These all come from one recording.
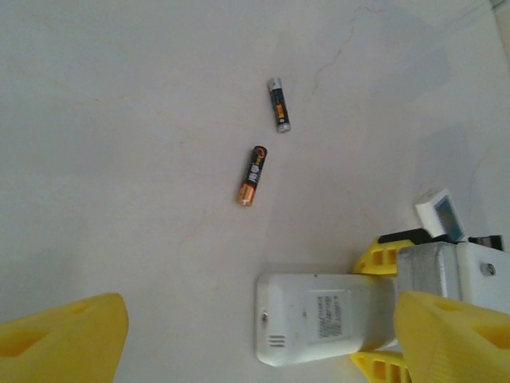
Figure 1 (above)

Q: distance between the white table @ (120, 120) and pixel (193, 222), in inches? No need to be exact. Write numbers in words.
three inches
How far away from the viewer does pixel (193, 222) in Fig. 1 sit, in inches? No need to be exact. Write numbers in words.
seven inches
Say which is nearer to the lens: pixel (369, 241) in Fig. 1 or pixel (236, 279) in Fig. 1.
pixel (236, 279) in Fig. 1
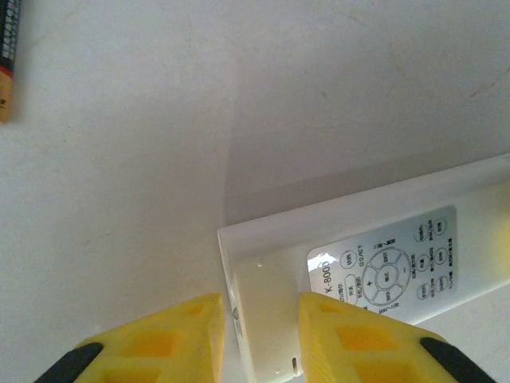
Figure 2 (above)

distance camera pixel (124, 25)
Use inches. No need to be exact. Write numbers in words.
three inches
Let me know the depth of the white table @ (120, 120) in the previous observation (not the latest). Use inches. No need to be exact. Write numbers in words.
seven inches
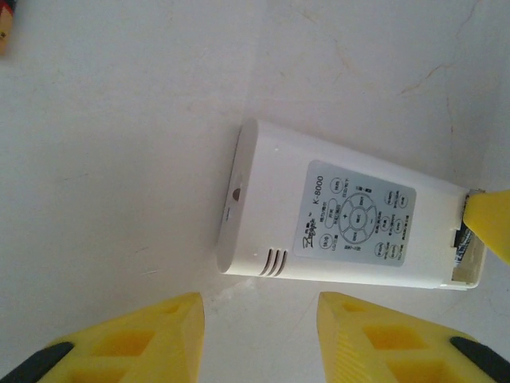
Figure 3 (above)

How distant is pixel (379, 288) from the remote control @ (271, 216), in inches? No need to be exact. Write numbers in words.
three inches
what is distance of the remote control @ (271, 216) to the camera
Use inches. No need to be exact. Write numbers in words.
four inches
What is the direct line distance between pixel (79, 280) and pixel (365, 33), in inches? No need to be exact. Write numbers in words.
six inches
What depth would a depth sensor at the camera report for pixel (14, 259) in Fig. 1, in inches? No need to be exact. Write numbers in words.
five inches
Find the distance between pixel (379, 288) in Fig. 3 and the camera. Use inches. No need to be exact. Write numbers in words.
six inches
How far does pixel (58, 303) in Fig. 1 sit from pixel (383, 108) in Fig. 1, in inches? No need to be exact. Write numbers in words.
thirteen inches
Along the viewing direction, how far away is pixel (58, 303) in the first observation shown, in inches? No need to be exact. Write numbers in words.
six inches
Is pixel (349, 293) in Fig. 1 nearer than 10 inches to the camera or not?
yes
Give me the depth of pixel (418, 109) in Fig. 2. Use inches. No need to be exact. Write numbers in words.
five inches
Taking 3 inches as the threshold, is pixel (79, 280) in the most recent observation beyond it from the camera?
yes
